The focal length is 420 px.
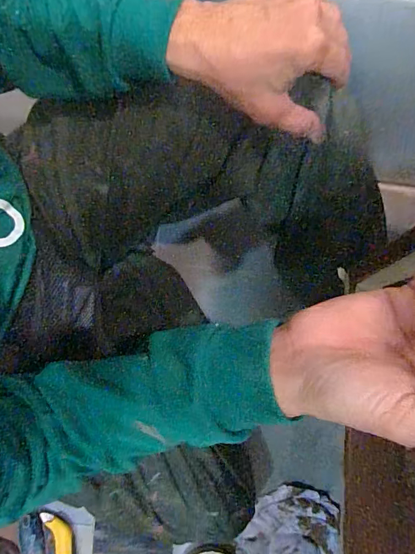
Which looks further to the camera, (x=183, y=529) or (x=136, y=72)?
(x=183, y=529)

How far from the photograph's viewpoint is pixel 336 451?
0.64 metres

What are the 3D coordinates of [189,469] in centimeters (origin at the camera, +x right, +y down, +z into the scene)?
(-2.4, 24.4, 51.2)

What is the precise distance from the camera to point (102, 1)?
0.34m

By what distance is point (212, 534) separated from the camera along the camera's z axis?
20.19 inches

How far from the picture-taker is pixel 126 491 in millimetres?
492

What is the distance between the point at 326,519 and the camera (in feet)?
2.03

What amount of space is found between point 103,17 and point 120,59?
0.104ft

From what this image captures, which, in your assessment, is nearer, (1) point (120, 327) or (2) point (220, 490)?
(1) point (120, 327)

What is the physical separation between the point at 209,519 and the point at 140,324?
0.869 ft

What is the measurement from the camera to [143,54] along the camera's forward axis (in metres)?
0.36

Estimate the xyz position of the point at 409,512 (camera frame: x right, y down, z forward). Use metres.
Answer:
(0.271, 0.319, 0.564)

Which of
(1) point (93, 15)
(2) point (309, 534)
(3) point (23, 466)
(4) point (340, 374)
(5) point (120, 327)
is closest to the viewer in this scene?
(4) point (340, 374)

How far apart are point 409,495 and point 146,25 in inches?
25.30

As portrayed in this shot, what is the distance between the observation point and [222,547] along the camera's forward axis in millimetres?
600

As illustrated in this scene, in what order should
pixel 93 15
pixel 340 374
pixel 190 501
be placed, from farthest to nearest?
pixel 190 501 > pixel 93 15 > pixel 340 374

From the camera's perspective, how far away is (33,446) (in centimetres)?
32.2

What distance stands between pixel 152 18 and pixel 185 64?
53 mm

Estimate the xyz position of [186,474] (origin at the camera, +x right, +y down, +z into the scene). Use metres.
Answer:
(-0.027, 0.249, 0.509)

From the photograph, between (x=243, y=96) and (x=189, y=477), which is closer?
(x=243, y=96)

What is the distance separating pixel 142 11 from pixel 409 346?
1.038ft

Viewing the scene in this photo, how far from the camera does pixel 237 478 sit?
0.53m

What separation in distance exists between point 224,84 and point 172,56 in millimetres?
44
